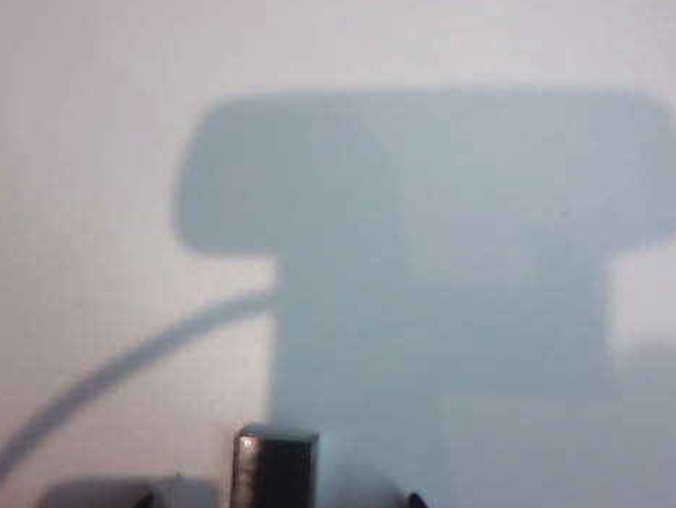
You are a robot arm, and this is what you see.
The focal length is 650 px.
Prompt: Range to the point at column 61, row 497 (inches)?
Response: Around 4.1 in.

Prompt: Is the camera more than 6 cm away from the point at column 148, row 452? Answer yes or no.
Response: yes

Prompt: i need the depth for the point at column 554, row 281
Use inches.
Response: The depth is 4.0 in.

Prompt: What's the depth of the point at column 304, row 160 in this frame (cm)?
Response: The camera is 10.5 cm from the point at column 304, row 160.

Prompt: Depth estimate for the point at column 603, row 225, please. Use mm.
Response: The point at column 603, row 225 sits about 102 mm away.

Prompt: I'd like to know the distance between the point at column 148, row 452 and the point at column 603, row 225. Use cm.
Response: My estimate is 8.0 cm.

